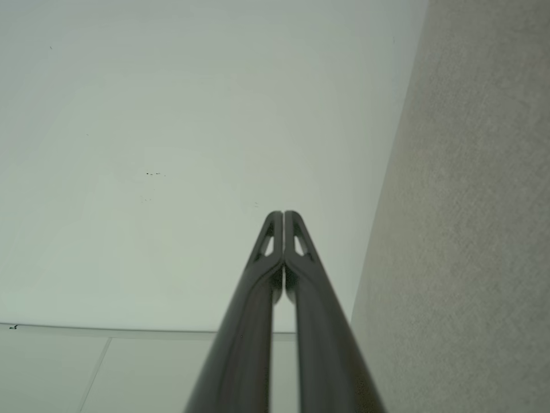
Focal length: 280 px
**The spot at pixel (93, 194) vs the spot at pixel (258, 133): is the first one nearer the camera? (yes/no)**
No.

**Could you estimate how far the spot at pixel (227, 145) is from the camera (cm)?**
64.1 centimetres.

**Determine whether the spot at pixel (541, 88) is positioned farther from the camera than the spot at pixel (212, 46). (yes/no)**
No.

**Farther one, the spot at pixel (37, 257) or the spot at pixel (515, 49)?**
The spot at pixel (37, 257).

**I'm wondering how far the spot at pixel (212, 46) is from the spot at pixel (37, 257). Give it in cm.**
88.2 centimetres.

